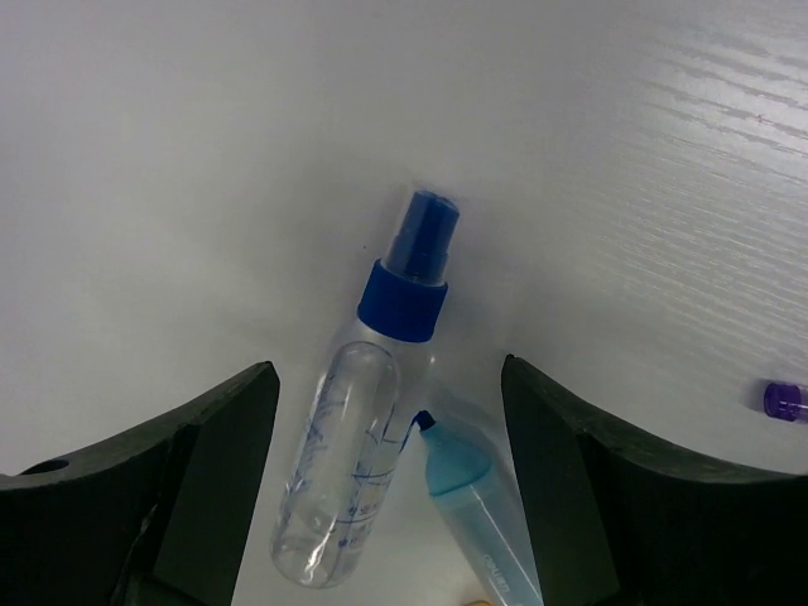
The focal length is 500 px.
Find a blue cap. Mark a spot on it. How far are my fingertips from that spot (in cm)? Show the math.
Where the fingertips would meet: at (388, 371), depth ≈ 14.9 cm
Blue cap: at (419, 251), depth ≈ 13.8 cm
Forward = object depth - fingertip depth = 13.8 - 14.9 = -1.1 cm
Right of the fingertips ≈ 0.9 cm
Down from the fingertips ≈ -3.4 cm
Total distance = √(forward² + right² + down²) = √((-1.1)² + 0.9² + (-3.4)²) = 3.7 cm
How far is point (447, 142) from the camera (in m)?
0.143
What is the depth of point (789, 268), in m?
0.125
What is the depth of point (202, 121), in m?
0.164
